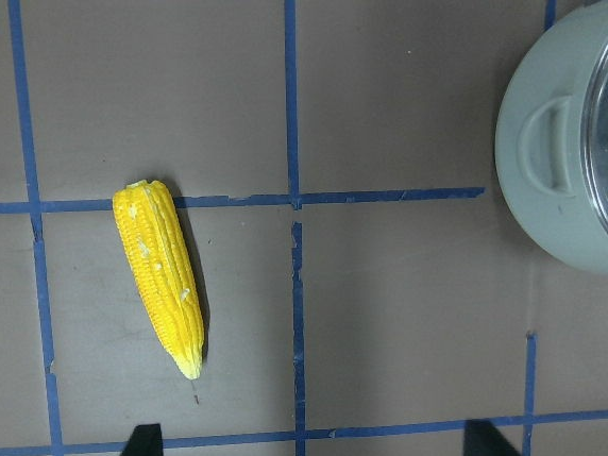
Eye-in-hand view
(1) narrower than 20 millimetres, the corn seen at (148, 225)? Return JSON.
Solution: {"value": false}
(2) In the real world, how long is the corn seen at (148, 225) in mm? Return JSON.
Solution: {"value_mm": 187}
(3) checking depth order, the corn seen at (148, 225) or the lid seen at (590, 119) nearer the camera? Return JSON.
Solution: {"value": "lid"}
